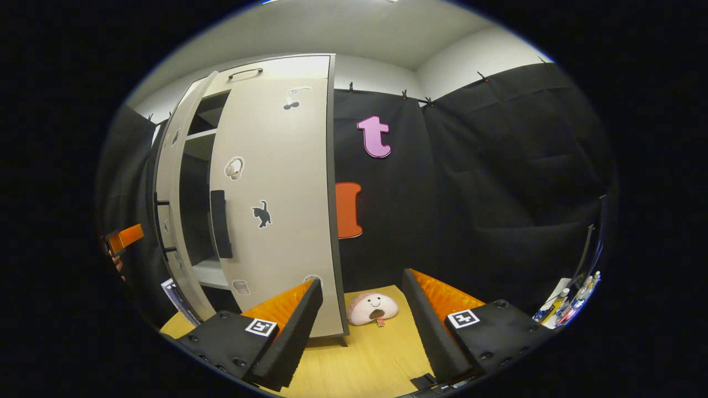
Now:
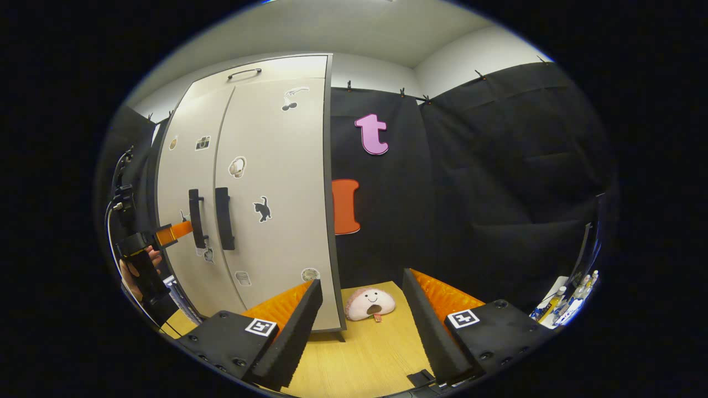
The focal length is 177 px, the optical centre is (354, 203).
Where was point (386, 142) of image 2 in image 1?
[389, 144]
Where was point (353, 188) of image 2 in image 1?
[355, 192]
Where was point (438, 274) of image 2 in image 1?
[439, 276]
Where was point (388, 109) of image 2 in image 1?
[390, 111]
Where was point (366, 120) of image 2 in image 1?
[369, 122]
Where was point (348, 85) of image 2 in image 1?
[350, 87]
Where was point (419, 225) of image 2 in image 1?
[422, 228]
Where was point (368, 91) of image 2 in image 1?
[370, 93]
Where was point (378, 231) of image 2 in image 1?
[380, 235]
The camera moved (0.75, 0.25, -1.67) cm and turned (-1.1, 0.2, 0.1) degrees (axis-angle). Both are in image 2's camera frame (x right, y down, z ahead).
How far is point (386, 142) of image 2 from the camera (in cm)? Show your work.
In image 1: (389, 144)
Lens distortion: too large to triangulate
Estimated depth ≈ 104.0 cm
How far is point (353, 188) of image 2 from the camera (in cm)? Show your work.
In image 1: (355, 192)
Lens distortion: small
Corrected for the turn = (355, 192) rotated by (1.1, -0.2, -0.1) degrees = (354, 189)
Disparity in x = 354 − 353 = 1 px, too small to triangulate
Estimated depth ≈ 101.2 cm
